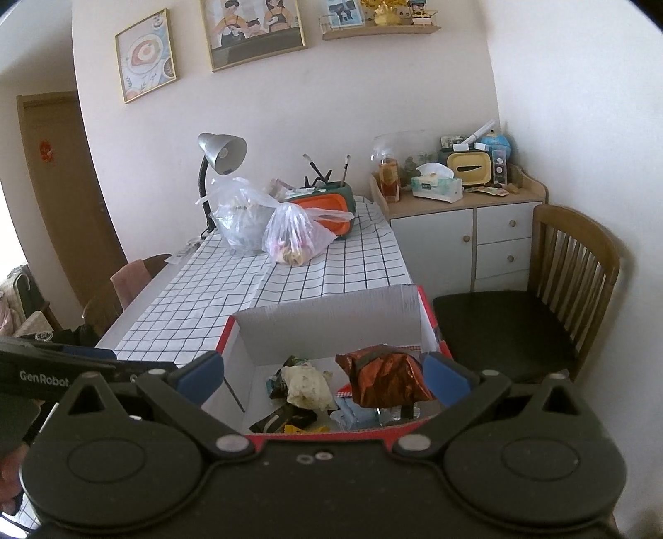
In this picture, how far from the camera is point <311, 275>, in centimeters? I'd say 73.4 centimeters.
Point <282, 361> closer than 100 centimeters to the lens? yes
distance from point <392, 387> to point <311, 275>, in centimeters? Just about 48.9 centimeters.
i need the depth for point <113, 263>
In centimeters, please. Depth: 236.1 centimeters.
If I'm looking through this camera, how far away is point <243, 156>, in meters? 0.958 meters from the camera.
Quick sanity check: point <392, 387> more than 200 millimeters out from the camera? yes
